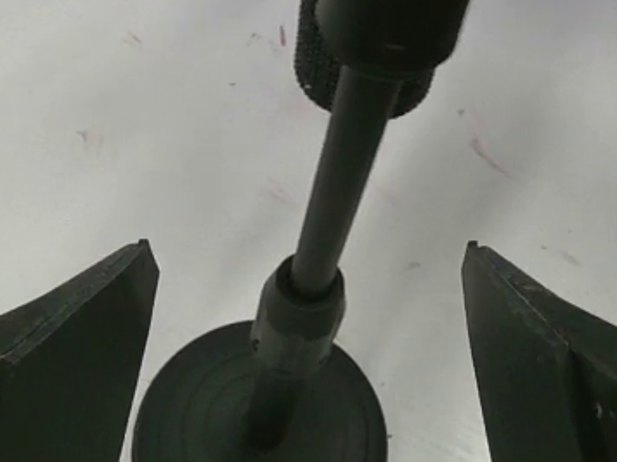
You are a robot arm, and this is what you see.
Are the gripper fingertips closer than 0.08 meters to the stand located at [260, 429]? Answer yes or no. no
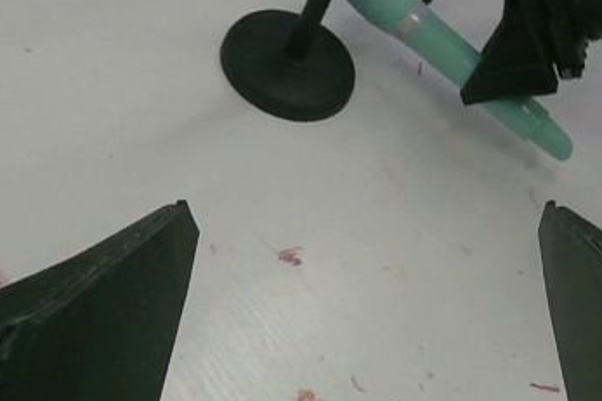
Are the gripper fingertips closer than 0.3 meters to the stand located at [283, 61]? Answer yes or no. no
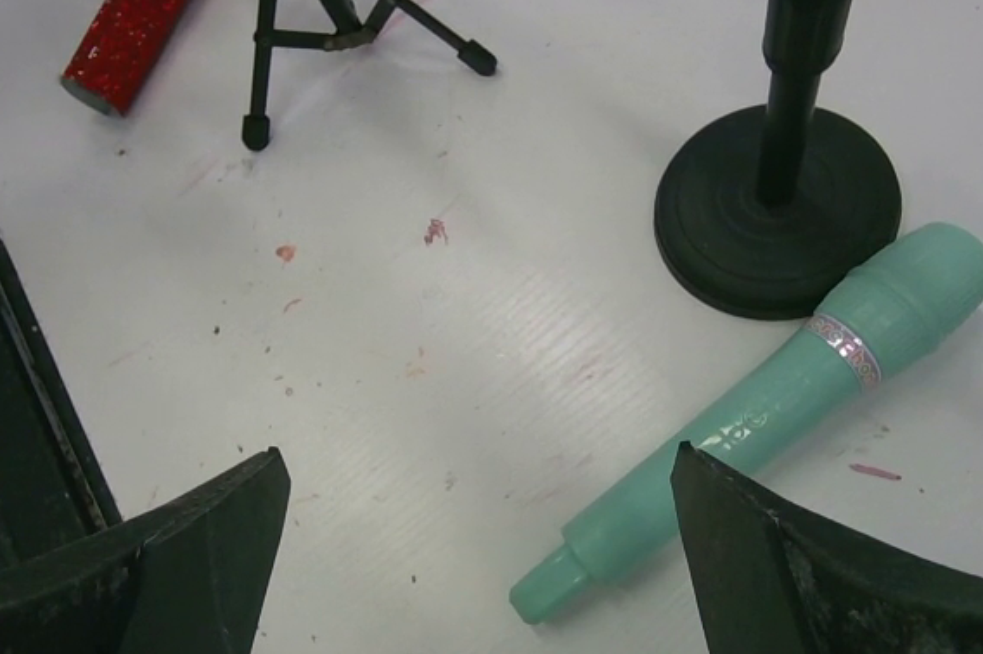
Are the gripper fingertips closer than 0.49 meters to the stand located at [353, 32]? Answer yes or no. yes
